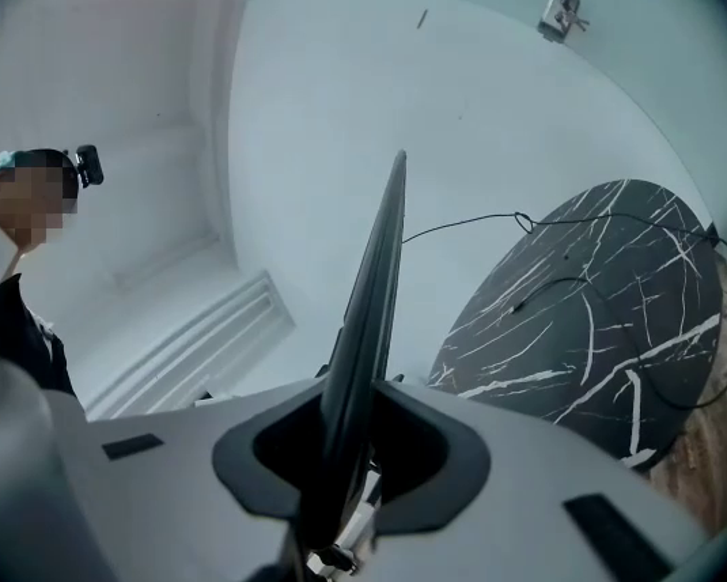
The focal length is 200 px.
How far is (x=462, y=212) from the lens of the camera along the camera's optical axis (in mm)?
732

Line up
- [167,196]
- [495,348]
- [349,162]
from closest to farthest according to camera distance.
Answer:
[495,348], [349,162], [167,196]

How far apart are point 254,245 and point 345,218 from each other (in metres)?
1.03

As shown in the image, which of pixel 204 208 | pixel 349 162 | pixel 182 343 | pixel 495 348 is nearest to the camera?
pixel 495 348

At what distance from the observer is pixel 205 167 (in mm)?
1561

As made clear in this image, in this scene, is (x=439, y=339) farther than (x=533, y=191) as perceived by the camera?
Yes

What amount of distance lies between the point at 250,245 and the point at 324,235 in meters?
0.91

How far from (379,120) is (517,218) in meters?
0.64

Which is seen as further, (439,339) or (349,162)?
(439,339)

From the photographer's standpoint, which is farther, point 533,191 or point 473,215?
point 473,215

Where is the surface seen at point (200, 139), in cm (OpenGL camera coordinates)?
(-158.8, 147.5, -137.1)

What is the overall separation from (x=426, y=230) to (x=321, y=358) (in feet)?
5.08

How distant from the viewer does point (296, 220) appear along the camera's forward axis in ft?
3.94

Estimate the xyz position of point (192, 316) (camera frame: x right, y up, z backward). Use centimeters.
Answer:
(-128.2, -20.5, -126.5)

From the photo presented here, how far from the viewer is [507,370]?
1.240 ft

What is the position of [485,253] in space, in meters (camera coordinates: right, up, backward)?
(0.502, 0.148, -0.771)

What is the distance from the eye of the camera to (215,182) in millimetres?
1636

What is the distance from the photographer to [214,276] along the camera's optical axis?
1.94 m

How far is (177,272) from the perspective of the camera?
1.83 meters

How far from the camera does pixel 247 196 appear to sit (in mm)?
1306

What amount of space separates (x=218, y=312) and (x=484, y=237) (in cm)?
187.1

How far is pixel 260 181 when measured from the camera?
116.0cm

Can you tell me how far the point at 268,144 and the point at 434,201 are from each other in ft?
3.24
